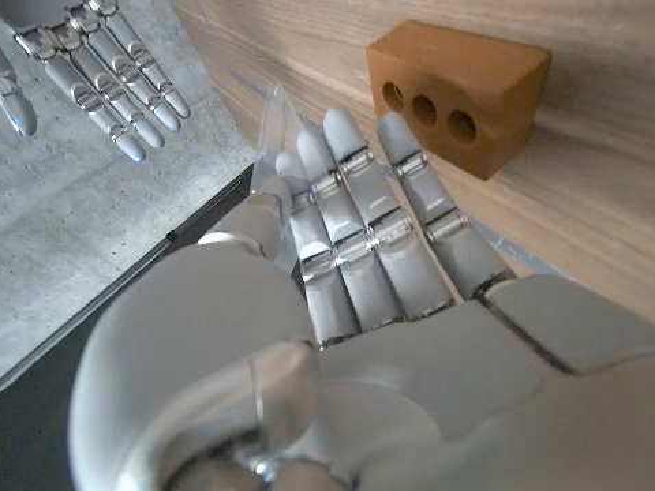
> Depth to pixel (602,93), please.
It's 138 millimeters away.
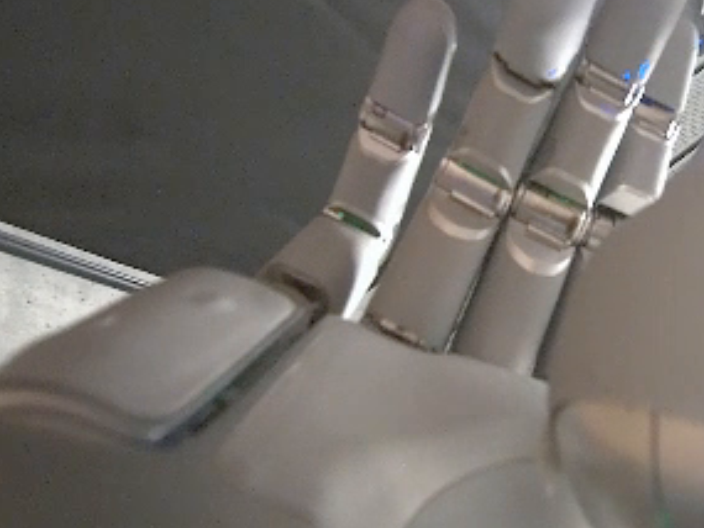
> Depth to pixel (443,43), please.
It's 114 millimeters away.
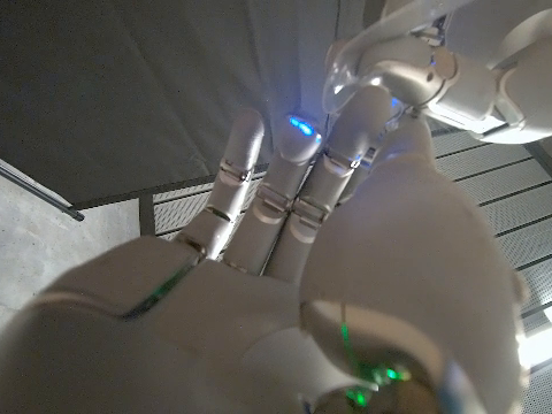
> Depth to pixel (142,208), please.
It's 1546 millimeters away.
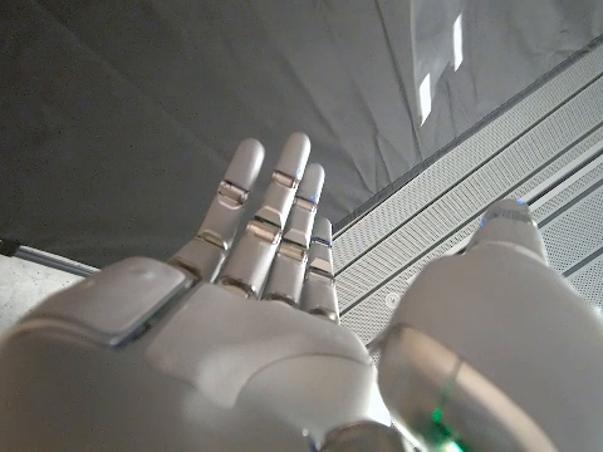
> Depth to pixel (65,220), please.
It's 541 millimeters away.
